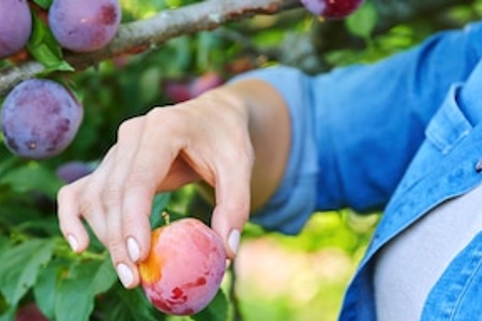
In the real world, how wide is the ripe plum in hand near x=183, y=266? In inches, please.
1.8 inches
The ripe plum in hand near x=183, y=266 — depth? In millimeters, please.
923 millimeters
